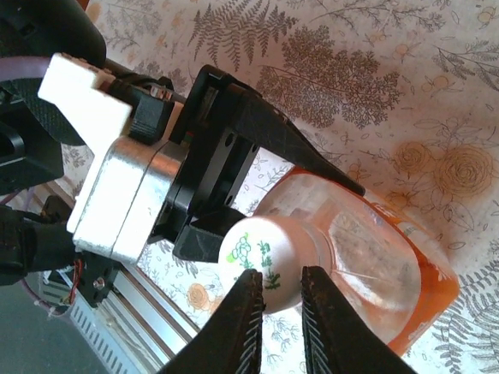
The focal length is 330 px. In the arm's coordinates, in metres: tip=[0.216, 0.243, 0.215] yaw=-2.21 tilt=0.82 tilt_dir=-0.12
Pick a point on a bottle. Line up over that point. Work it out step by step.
Bottle: pixel (390, 270)
Where the gripper would land: (282, 283)
Error right in the picture ≈ 0.020 m
Error up in the picture ≈ 0.000 m
Picture right, in the arm's axes = (cos(yaw), sin(yaw)) = (cos(-2.21), sin(-2.21)) = (-0.597, -0.803)
Picture up, in the arm's axes = (-sin(yaw), cos(yaw)) = (0.803, -0.597)
Move = error right × picture right + error up × picture up = 0.020 × (-0.597, -0.803) + 0.000 × (0.803, -0.597) = (-0.012, -0.016) m
New position = tip + move = (0.216, 0.243) + (-0.012, -0.016) = (0.204, 0.227) m
Distance to move = √((-0.012)² + (-0.016)²) = 0.02000 m
Lined up before the move (within 0.02 m)? 0.02000 ≥ 0.02, so no
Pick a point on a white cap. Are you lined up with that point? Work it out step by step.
White cap: pixel (276, 246)
Where the gripper would land: (282, 283)
Error right in the picture ≈ -0.001 m
Error up in the picture ≈ 0.011 m
Picture right, in the arm's axes = (cos(yaw), sin(yaw)) = (cos(-2.21), sin(-2.21)) = (-0.597, -0.803)
Picture up, in the arm's axes = (-sin(yaw), cos(yaw)) = (0.803, -0.597)
Move = error right × picture right + error up × picture up = -0.001 × (-0.597, -0.803) + 0.011 × (0.803, -0.597) = (0.009, -0.006) m
New position = tip + move = (0.216, 0.243) + (0.009, -0.006) = (0.225, 0.237) m
Distance to move = √(0.009² + (-0.006)²) = 0.011 m
Lined up (within 0.02 m)? 0.011 < 0.02, so yes
